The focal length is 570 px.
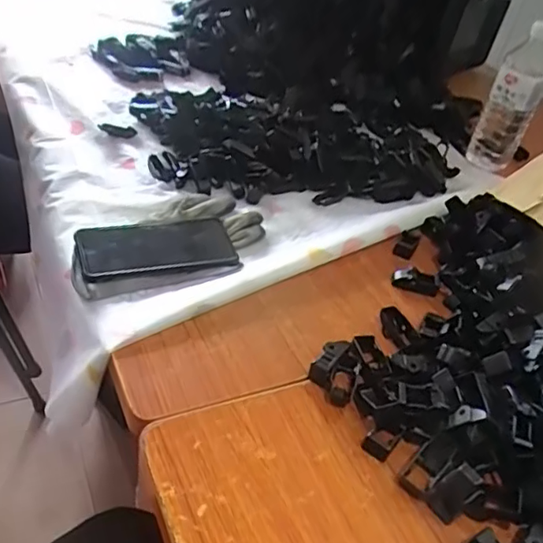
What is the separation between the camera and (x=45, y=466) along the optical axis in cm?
109.6

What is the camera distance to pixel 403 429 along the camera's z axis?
0.468 metres

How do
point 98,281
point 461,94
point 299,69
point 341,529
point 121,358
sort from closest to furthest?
point 341,529 → point 121,358 → point 98,281 → point 299,69 → point 461,94

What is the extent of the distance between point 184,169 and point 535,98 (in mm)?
497

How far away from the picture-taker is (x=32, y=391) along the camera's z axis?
41.90 inches

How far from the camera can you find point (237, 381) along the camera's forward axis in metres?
0.493

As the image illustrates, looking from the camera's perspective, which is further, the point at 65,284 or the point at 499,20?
the point at 499,20

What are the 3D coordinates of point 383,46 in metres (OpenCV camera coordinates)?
(0.190, -0.381, 0.981)

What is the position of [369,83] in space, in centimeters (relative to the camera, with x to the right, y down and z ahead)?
(16.5, -31.8, 97.7)

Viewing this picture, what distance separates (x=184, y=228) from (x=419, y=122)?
50.2 centimetres

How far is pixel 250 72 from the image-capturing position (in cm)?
97.6

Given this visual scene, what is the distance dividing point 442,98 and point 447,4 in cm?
15.2

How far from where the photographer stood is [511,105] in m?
0.818

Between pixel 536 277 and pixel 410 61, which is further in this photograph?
pixel 410 61

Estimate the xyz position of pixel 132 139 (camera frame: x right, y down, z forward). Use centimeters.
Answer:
(-19.0, -18.0, 77.8)

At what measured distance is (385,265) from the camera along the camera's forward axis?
65.9cm

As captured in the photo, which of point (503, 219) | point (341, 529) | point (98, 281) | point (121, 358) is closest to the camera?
point (341, 529)

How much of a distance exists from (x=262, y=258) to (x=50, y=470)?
0.752 m

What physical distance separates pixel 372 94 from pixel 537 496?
713 mm

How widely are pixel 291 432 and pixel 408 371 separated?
0.122 m

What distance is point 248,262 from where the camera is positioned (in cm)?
61.2

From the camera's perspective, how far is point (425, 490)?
443 millimetres

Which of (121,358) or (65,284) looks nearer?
(121,358)
